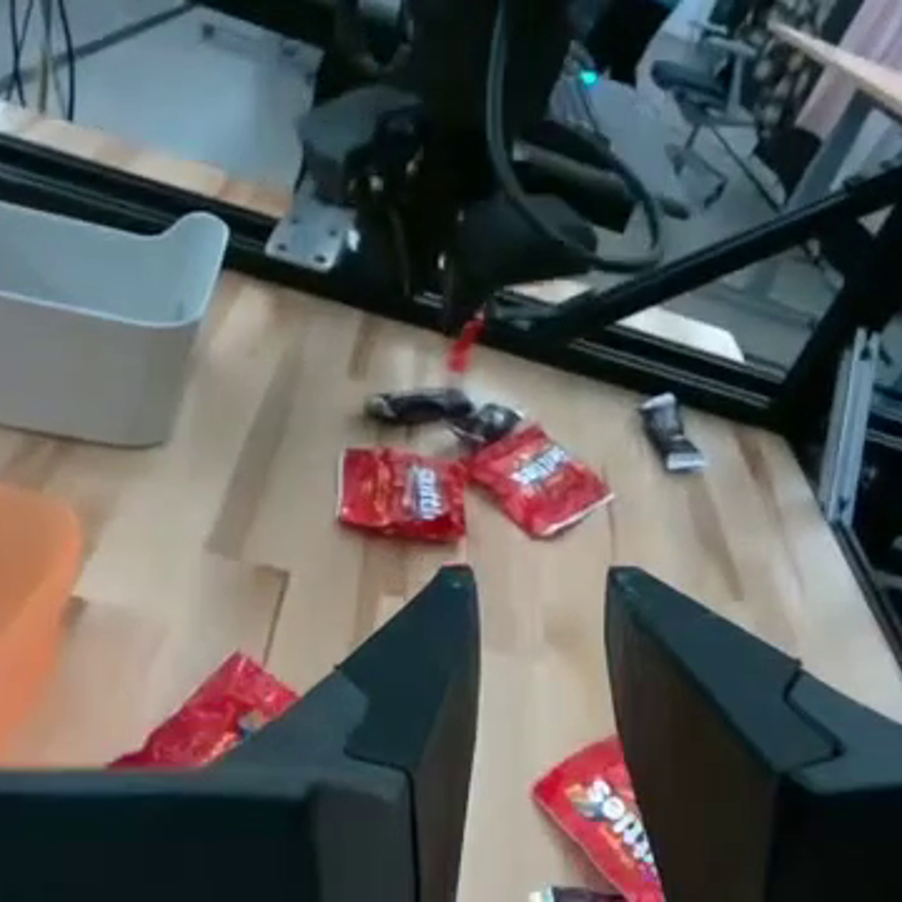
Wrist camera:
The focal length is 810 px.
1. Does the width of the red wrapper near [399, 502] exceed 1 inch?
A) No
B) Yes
B
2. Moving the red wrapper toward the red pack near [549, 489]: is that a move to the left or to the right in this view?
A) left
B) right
B
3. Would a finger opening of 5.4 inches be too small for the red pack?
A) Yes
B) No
B
